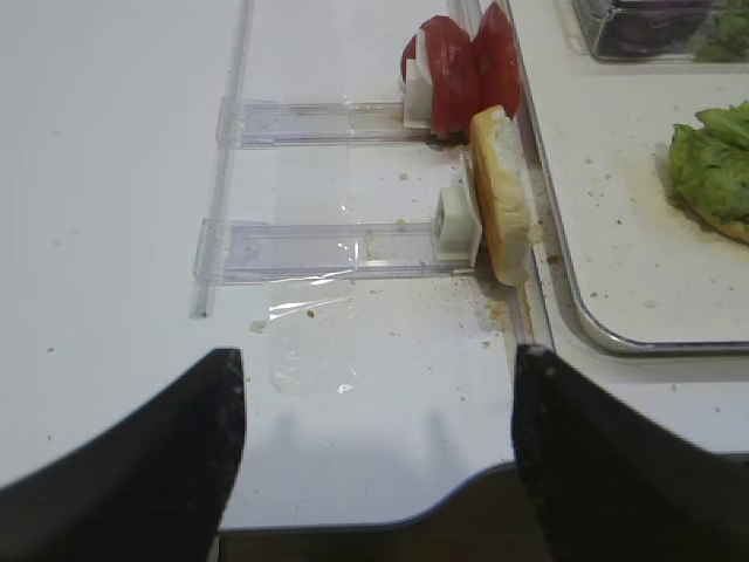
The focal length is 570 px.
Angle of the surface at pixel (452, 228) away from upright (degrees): 1
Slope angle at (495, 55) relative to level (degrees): 56
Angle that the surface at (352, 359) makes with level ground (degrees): 0
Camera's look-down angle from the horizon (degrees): 60
